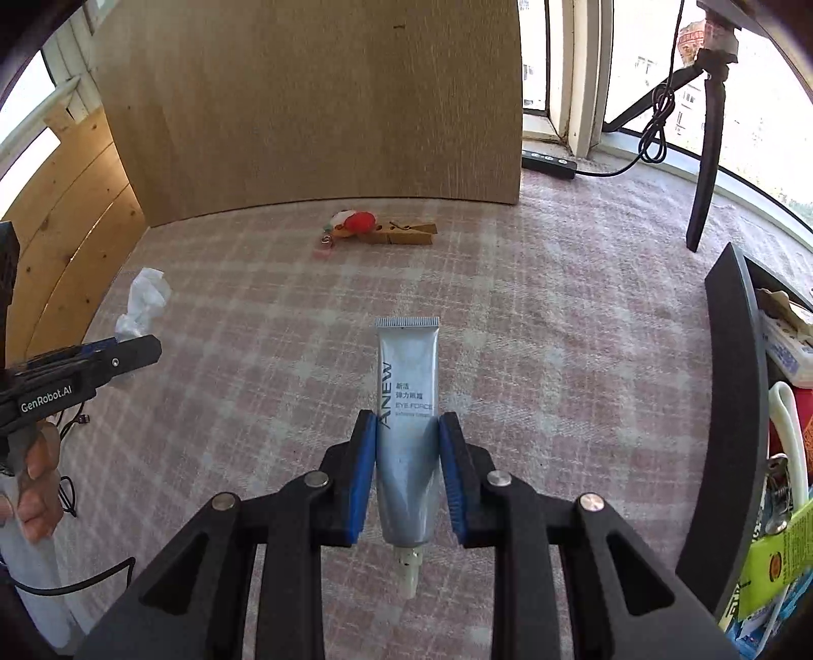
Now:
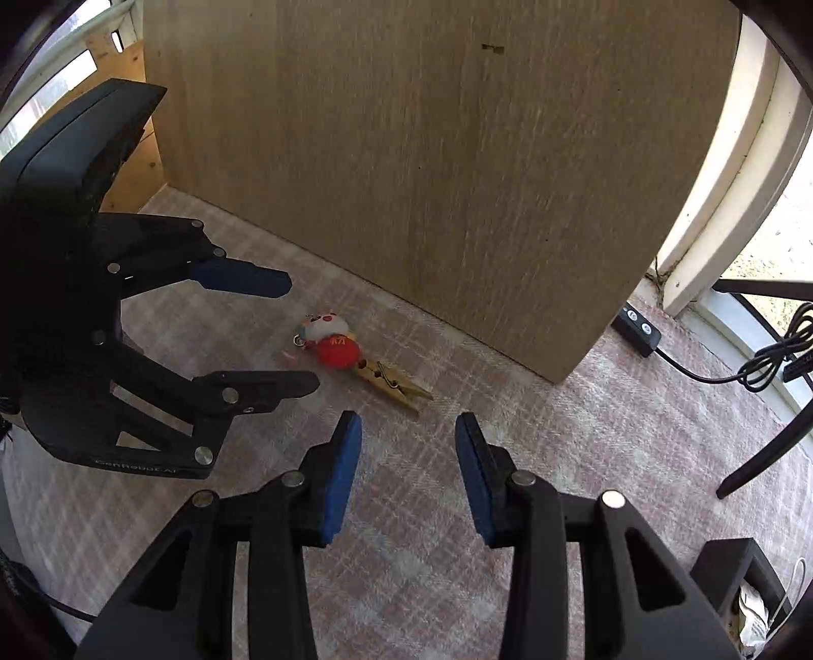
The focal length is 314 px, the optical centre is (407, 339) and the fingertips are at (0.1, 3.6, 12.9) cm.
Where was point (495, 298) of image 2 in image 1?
[449, 161]
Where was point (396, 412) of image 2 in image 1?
[415, 250]
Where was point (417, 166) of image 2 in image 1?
[376, 100]
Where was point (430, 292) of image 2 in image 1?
[407, 180]
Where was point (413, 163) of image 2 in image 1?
[373, 100]
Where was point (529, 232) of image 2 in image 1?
[451, 110]
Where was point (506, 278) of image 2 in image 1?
[450, 144]
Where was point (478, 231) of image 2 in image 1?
[423, 122]
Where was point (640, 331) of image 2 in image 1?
[559, 163]
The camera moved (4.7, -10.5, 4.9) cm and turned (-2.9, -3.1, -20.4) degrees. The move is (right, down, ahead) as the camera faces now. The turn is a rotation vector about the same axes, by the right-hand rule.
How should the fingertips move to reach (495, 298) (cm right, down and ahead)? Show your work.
Same point in image 1: (449, 161)
Lens distortion: too large to triangulate
Depth ~ 15.1 cm
Right of the camera ~ 4.4 cm
Down from the camera ~ -2.0 cm
From the fingertips = (right, down, depth) - fingertips = (4.4, -2.0, 15.1) - (0.1, 3.6, 12.9) = (4.3, -5.6, 2.2) cm
Would closing now pinch that exact spot? no
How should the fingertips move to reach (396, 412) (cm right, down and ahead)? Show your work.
Same point in image 1: (415, 250)
Lens distortion: small
Without the rotation = (415, 250) rotated by (2.9, 3.1, 20.4) degrees = (466, 244)
Disparity in y = 244 - 412 = -168 px
Pixels from centre = 244 - 339 = -95 px
Depth = (focal length * move down - pixels from centre * move ahead) / disparity = (314 * (-10.5) - (-95) * 4.9) / (-168) = (-3297 - (-465.5)) / (-168) = -2831.5 / (-168) = 16.9 cm
Right of the camera = (x - centre x) * depth / focal length = (396 - 407) * 16.9 / 314 = -0.6 cm
Down from the camera = (y - centre y) * depth / focal length = (412 - 339) * 16.9 / 314 = 3.9 cm
From the fingertips = (right, down, depth) - fingertips = (-0.6, 3.9, 16.9) - (0.1, 3.6, 12.9) = (-0.7, 0.3, 4.0) cm
Would closing now pinch that exact spot? no
